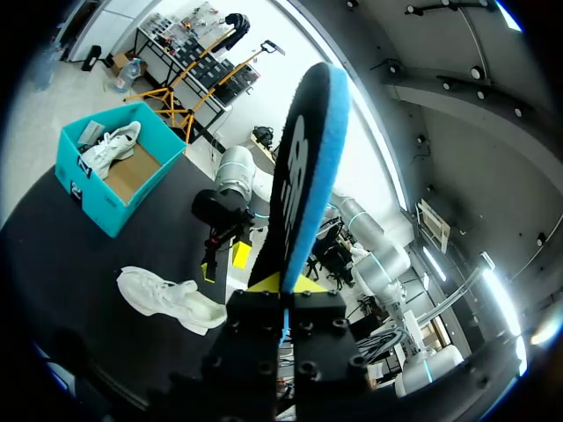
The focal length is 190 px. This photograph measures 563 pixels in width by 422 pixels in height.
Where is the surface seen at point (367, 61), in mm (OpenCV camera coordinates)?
(1419, -2523, 2257)

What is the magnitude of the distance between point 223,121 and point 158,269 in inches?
120.46

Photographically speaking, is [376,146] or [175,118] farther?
[376,146]

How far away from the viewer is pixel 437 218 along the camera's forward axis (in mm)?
2910

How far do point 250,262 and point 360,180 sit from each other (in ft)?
10.081

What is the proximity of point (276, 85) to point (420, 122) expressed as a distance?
3059 millimetres

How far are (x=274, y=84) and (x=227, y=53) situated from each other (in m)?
0.980

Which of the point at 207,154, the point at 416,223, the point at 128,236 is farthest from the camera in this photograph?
the point at 416,223

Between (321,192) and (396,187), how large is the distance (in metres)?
4.763

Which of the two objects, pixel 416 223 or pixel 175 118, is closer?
pixel 175 118

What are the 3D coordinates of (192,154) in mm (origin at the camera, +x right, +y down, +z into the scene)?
(-1401, -785, 2449)

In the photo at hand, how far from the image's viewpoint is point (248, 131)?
119.43 inches

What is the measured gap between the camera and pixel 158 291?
29.1 cm

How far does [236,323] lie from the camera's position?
0.069 metres

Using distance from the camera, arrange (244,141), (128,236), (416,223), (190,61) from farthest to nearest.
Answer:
(416,223), (244,141), (190,61), (128,236)

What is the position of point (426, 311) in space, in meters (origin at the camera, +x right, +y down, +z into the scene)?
(4.487, 3.360, 3.913)

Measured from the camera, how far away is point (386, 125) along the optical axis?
2.970 m

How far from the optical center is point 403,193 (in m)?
3.820

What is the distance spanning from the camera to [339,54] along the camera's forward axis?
2.126 m

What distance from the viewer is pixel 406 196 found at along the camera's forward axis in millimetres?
3869

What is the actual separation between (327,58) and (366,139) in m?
1.811

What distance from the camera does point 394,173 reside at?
140.27 inches
